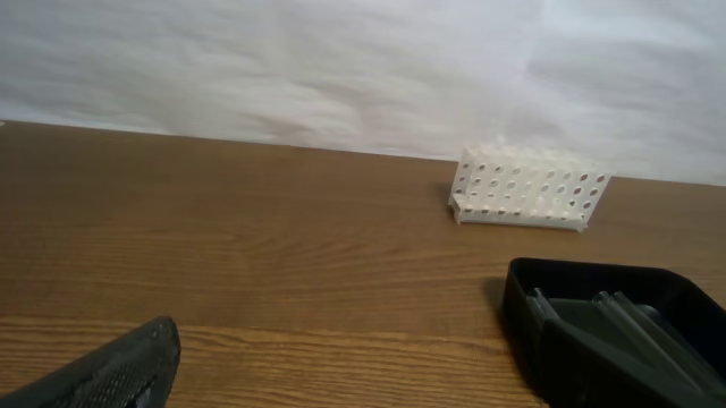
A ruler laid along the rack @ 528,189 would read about 19.1 centimeters.
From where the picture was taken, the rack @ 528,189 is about 46.0 centimeters away.
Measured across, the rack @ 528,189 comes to 9.9 centimeters.
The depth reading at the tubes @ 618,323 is 34.6 centimeters.
